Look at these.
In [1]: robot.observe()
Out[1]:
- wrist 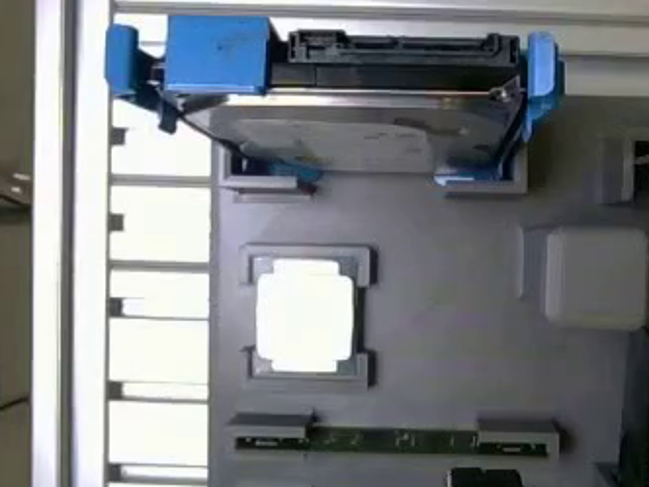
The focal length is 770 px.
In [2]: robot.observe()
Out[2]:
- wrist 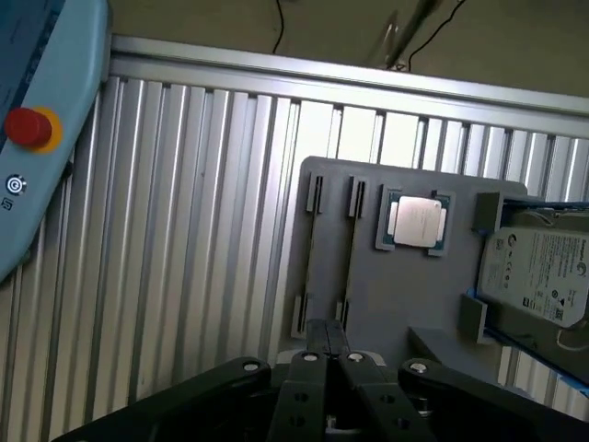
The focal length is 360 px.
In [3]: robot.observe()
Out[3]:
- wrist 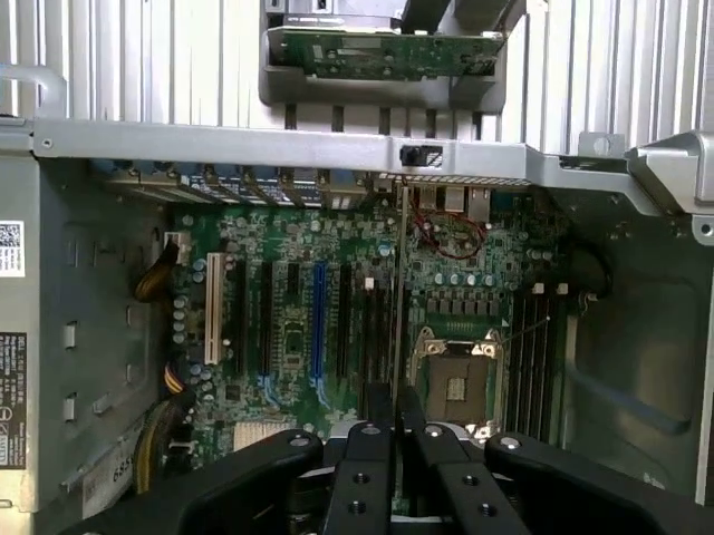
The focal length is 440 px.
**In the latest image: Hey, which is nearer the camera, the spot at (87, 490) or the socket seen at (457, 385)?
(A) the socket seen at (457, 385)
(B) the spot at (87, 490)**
B

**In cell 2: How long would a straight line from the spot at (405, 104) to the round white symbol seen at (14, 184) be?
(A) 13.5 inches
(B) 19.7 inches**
A

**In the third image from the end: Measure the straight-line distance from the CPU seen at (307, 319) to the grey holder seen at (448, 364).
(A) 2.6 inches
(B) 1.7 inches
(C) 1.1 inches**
A

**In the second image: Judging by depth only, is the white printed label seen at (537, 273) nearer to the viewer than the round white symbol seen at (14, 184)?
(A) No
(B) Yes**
B

